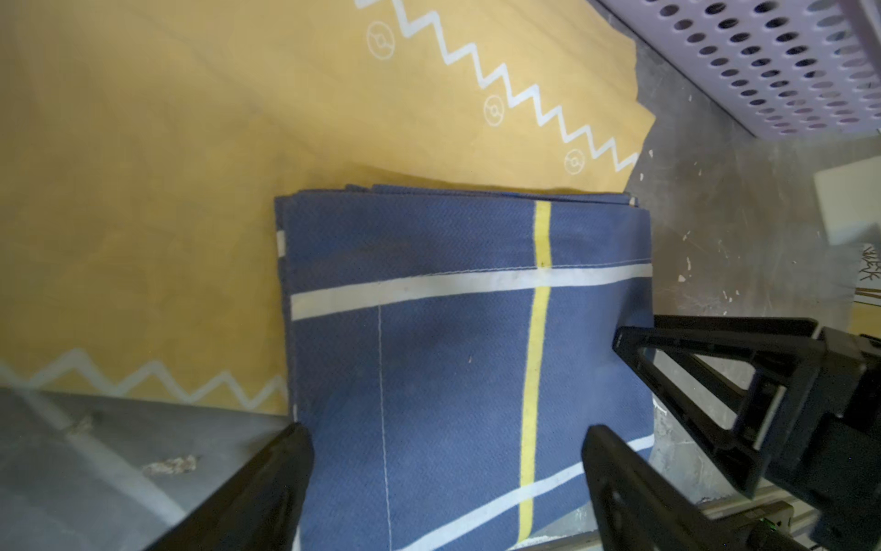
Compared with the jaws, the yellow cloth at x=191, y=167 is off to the left.
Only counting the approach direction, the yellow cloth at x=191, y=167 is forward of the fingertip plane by 3.6 cm.
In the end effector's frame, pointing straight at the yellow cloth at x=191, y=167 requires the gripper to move up.
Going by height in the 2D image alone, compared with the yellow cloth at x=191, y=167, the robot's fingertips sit lower.
